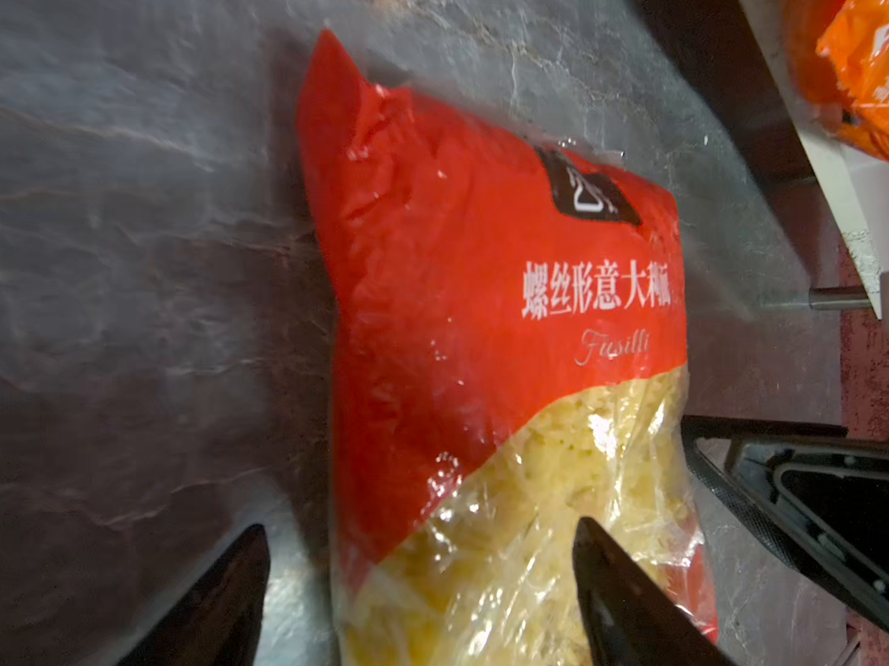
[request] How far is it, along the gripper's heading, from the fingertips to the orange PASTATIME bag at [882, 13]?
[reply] About 13.4 cm along the axis.
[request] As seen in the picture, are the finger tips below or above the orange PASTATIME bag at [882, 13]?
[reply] In the picture, the finger tips are below the orange PASTATIME bag at [882, 13].
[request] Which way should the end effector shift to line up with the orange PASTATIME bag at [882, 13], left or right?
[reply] Hmm, right.
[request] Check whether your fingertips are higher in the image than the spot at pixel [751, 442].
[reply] No.
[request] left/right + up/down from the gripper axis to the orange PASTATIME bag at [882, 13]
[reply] Move the gripper 18.9 cm right and 11.5 cm up.
